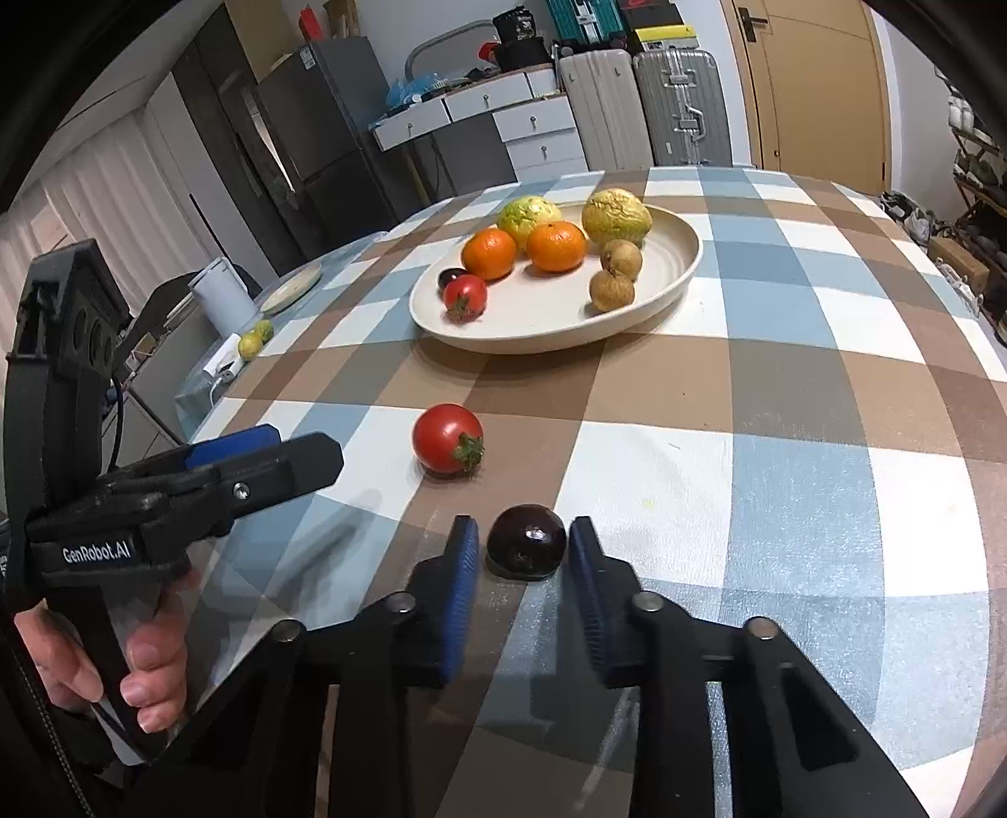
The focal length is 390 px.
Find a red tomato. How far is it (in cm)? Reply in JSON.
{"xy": [445, 433], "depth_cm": 15.4}
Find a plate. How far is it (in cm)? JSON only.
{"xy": [302, 279], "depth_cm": 81.1}
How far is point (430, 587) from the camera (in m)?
0.09
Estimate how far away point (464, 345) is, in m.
0.20
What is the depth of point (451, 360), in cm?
23.0
